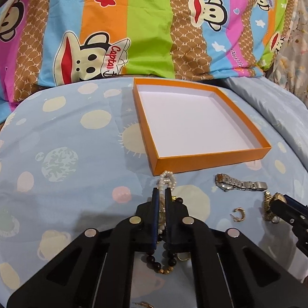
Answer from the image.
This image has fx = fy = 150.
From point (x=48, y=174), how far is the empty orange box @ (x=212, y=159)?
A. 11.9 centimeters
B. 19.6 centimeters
B.
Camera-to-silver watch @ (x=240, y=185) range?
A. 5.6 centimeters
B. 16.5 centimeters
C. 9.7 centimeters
B.
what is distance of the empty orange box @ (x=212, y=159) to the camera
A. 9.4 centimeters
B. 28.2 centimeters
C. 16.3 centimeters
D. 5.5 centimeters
C.
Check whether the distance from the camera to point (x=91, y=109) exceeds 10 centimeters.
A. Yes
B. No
A.
